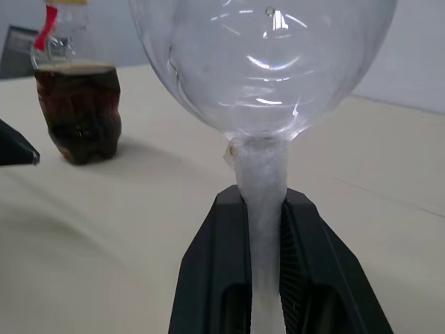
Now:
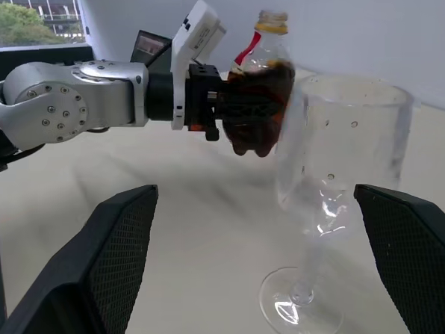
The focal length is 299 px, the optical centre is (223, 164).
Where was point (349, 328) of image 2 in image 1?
out of view
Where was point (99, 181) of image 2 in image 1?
out of view
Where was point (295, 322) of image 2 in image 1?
out of view
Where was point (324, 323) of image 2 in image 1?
out of view
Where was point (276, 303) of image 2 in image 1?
out of view
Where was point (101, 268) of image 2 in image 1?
on the gripper
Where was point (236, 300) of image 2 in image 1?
out of view
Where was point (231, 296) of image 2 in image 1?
out of view
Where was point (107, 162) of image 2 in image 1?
out of view
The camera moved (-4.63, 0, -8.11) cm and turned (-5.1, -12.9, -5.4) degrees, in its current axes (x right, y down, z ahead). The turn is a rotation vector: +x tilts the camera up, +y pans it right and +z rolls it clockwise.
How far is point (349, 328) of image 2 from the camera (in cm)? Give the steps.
Same point in image 1: out of view, so can't triangulate
Depth by eye: about 20.7 cm
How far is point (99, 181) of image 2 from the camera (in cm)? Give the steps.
Same point in image 1: out of view, so can't triangulate
Depth by eye: about 34.4 cm
